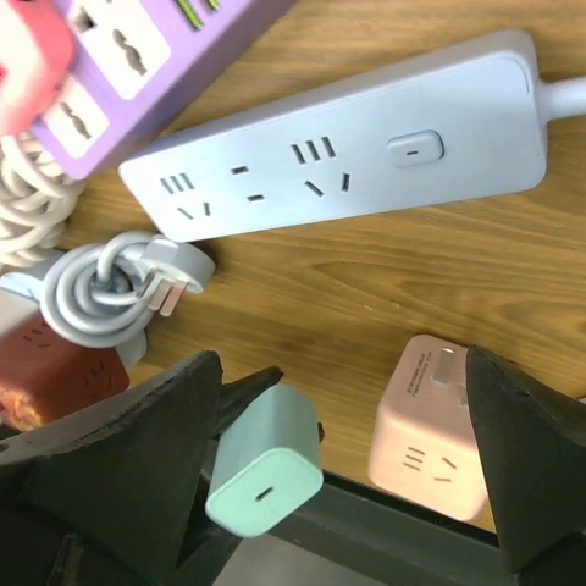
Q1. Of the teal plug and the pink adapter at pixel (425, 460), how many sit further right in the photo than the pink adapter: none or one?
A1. None.

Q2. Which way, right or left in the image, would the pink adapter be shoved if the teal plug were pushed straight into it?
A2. Right.

